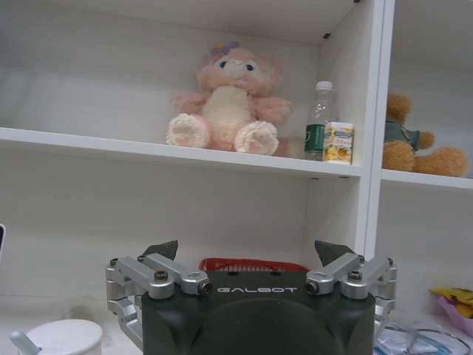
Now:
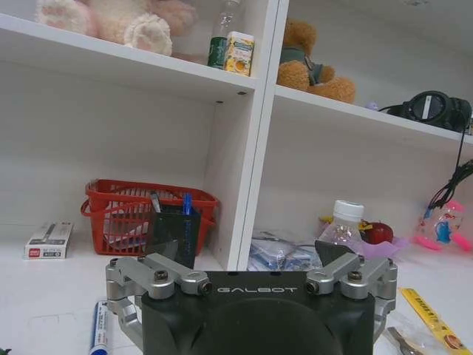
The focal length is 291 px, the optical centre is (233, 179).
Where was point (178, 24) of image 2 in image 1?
[277, 117]
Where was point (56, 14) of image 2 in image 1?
[183, 132]
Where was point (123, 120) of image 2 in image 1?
[225, 202]
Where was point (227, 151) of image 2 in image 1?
[330, 231]
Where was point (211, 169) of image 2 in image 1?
[310, 245]
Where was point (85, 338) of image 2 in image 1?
out of view
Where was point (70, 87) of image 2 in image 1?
[180, 177]
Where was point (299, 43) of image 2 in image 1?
[393, 114]
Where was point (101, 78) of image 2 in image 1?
[208, 168]
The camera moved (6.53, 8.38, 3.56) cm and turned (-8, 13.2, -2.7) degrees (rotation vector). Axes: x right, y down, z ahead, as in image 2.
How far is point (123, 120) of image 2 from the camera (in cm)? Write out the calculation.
In image 1: (225, 202)
Lens distortion: small
Without the rotation = (225, 202) rotated by (8, -13.2, 2.7) degrees = (156, 159)
Disparity in y = 159 - 120 = 39 px
Pixels from centre = 159 - 179 = -20 px
Depth = (focal length * move down - pixels from centre * move ahead) / disparity = (291 * 8.38 - (-20) * 3.56) / 39 = (2438.58 - (-71.2)) / 39 = 2509.78 / 39 = 64.4 cm
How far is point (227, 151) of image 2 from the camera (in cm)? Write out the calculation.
In image 1: (330, 231)
Lens distortion: small
Without the rotation = (330, 231) rotated by (8, -13.2, 2.7) degrees = (257, 191)
Disparity in y = 191 - 151 = 40 px
Pixels from centre = 191 - 179 = 12 px
Depth = (focal length * move down - pixels from centre * move ahead) / disparity = (291 * 8.38 - 12 * 3.56) / 40 = (2438.58 - 42.72) / 40 = 2395.86 / 40 = 59.9 cm
